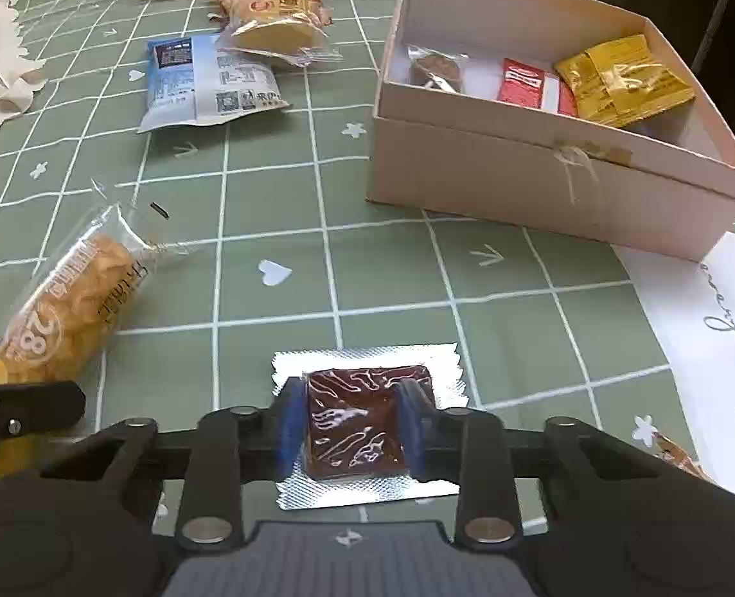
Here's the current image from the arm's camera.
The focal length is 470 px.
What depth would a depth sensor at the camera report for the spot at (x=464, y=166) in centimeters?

21.1 cm

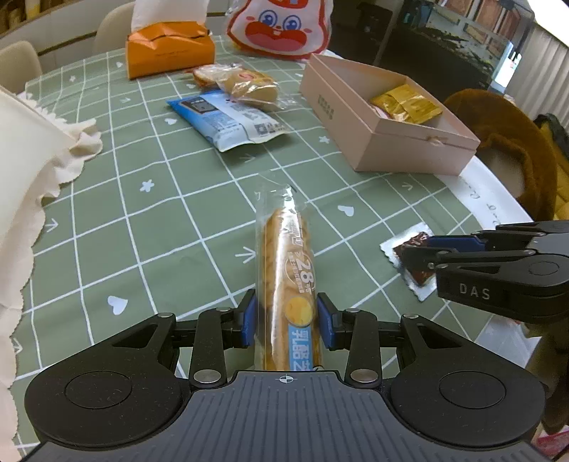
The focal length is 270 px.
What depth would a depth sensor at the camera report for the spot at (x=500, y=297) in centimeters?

9.0 cm

